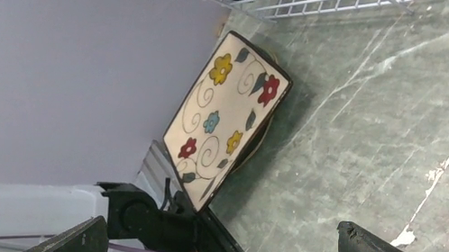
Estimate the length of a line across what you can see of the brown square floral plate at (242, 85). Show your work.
Actual size ≈ 21.4 cm
Edges: (177, 175), (264, 53)
Apparent size = √((264 - 177)² + (175 - 53)²) = 150 px
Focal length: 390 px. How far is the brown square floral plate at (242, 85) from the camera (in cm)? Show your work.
Distance from the camera = focal length × actual size / apparent size = 390 × 21.4 / 150 = 55.6 cm
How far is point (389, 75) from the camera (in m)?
0.383
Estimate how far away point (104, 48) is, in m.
0.696
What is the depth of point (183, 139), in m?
0.615
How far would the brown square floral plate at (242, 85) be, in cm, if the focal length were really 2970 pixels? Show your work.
Distance from the camera = focal length × actual size / apparent size = 2970 × 21.4 / 150 = 423.7 cm
